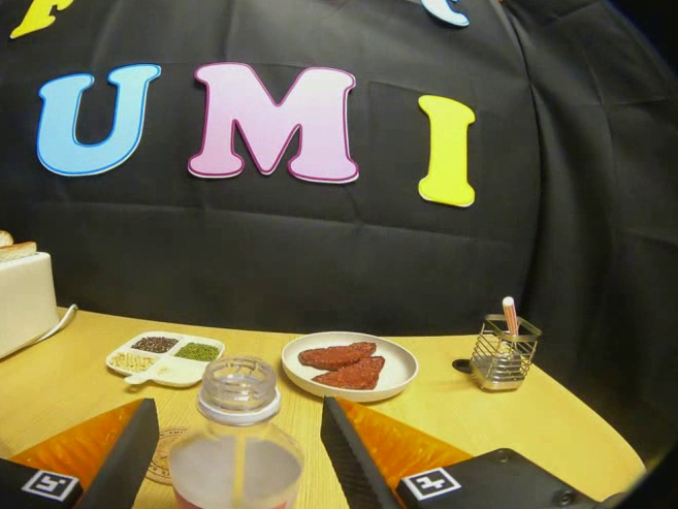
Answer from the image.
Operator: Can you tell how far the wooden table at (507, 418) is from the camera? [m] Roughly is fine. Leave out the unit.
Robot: 0.34
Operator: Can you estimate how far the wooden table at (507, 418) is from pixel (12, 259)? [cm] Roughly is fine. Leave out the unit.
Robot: 75
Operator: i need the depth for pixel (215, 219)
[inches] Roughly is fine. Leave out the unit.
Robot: 24
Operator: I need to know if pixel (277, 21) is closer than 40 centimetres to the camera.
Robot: No
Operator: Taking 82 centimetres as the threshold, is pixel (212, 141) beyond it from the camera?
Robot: No
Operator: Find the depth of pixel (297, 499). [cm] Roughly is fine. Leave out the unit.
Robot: 20
